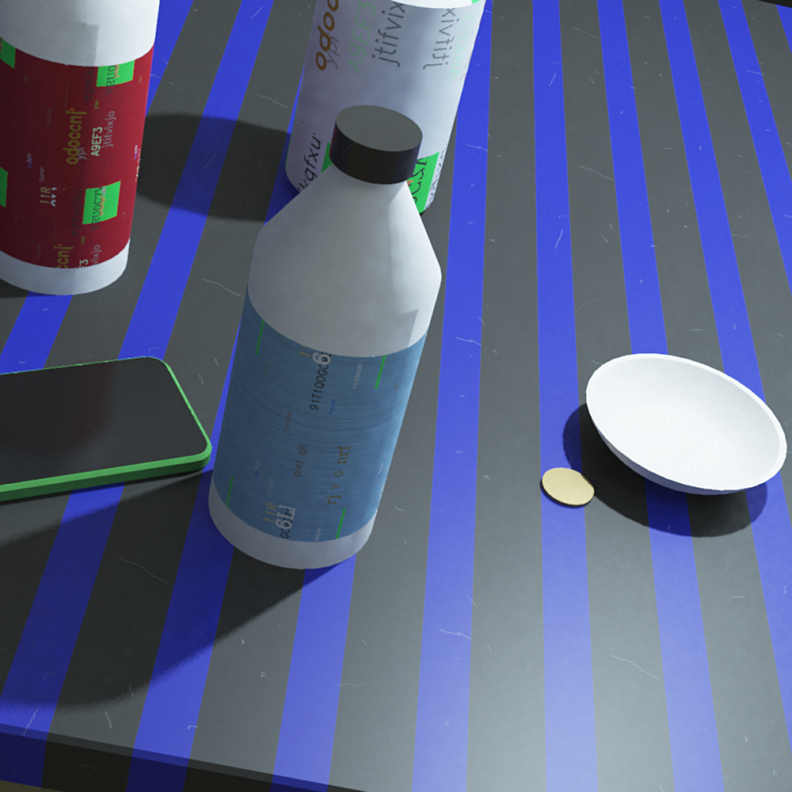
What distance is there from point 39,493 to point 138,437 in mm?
49

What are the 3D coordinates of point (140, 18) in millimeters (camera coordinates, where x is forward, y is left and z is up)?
(637, 106, 156)

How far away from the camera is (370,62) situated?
0.747 m

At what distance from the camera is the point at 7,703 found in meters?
0.524

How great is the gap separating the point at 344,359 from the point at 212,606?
0.369 feet

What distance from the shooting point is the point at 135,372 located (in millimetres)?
661

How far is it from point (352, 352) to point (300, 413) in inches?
1.35

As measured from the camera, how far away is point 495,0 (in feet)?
3.508

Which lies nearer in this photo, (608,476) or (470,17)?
(608,476)

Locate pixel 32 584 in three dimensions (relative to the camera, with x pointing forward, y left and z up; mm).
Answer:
(567, 134, -70)

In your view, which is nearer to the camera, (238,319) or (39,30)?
(39,30)

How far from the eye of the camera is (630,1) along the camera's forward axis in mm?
1118

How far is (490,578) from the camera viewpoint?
2.037ft

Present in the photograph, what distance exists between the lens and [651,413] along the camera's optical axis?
72.5 centimetres

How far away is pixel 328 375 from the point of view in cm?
54.2

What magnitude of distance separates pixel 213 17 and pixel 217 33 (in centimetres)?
2.2

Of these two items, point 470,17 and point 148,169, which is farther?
point 148,169
